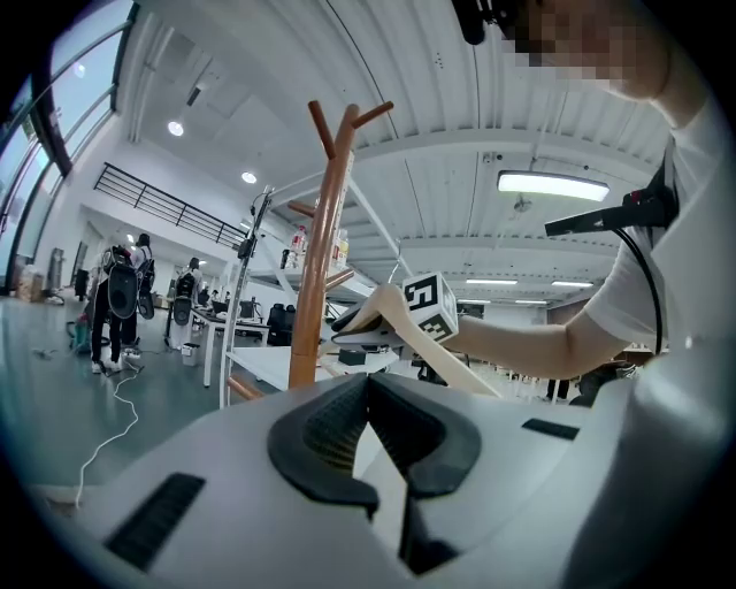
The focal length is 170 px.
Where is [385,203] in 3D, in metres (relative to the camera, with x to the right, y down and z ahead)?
(0.264, -1.309, 2.374)

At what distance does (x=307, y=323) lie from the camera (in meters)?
0.184

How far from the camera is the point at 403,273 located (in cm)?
191.0

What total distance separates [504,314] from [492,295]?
2.382ft

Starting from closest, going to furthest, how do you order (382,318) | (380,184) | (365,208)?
(382,318) → (365,208) → (380,184)

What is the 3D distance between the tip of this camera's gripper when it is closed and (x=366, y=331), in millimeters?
171

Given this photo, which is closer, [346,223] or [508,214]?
[346,223]

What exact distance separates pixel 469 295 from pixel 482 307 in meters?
0.572

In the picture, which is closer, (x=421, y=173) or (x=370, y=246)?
(x=370, y=246)

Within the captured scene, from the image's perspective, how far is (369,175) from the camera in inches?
73.66

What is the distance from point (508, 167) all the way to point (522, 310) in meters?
4.604

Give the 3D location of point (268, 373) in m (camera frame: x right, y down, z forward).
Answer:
(-0.396, 0.324, 0.604)

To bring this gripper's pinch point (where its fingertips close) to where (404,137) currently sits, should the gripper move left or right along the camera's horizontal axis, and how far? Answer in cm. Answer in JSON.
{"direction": "right", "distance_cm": 32.4}

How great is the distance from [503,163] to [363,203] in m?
1.736

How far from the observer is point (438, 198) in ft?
6.818

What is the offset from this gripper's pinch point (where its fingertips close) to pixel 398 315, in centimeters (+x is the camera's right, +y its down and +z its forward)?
(3.0, -2.4, 10.2)

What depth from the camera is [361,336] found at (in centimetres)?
27.7

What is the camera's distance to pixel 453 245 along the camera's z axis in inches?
118.24

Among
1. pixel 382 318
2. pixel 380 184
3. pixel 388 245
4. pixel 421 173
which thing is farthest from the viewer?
pixel 380 184

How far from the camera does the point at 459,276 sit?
14.838 ft

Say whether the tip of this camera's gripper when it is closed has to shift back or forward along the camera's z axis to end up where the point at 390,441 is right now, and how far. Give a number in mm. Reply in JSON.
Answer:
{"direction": "back", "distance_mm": 24}

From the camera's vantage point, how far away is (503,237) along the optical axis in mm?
2663

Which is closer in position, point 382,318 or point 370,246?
point 382,318

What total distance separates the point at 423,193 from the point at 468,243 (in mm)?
1460

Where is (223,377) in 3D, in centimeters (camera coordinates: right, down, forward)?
(-75.7, 45.1, 70.6)

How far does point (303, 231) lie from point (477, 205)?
237.5 cm

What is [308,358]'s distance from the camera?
0.183m
